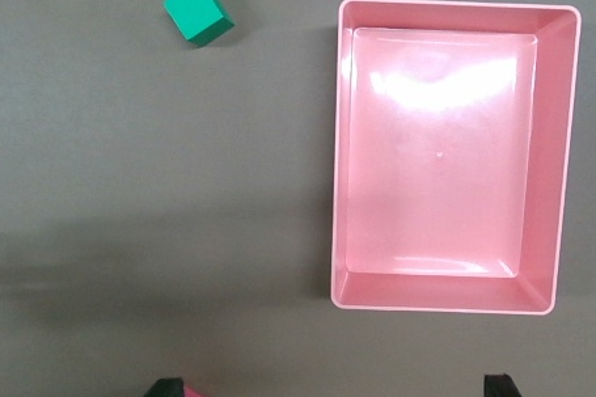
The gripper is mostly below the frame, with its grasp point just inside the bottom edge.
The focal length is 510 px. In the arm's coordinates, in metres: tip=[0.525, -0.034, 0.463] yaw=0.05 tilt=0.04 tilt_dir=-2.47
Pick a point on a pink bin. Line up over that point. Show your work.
Pink bin: pixel (563, 156)
Going straight down, the gripper lands at: (367, 194)
Error right in the image: about 0.207 m
Error up in the image: about 0.051 m
Image right, in the arm's axes = (cos(yaw), sin(yaw)) = (cos(0.05), sin(0.05)) = (0.999, 0.050)
Image up, in the arm's axes = (-sin(yaw), cos(yaw)) = (-0.050, 0.999)
Move = error right * image right + error up * image up = 0.207 * (0.999, 0.050) + 0.051 * (-0.050, 0.999) = (0.204, 0.061) m
Goal = tip + move = (0.525, -0.034) + (0.204, 0.061) = (0.729, 0.027) m
Length of the move = sqrt(0.204^2 + 0.061^2) = 0.213 m
Lined up before the move (within 0.02 m)? 0.213 >= 0.02, so no
